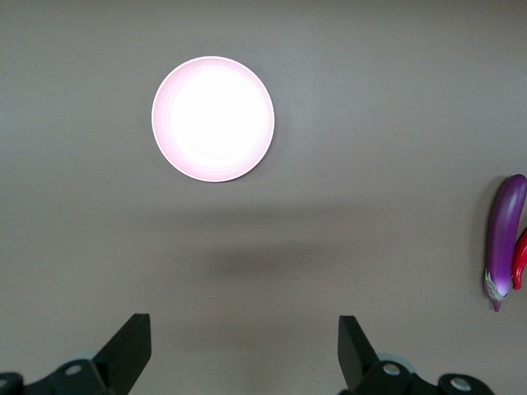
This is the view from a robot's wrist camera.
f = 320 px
Once the photo is flipped left to right, which side of the frame holds the purple eggplant, right or left? Format: JSON
=> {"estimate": "left"}
To move the purple eggplant toward the middle of the image, do I slide it right or left? Format: JSON
=> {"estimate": "left"}
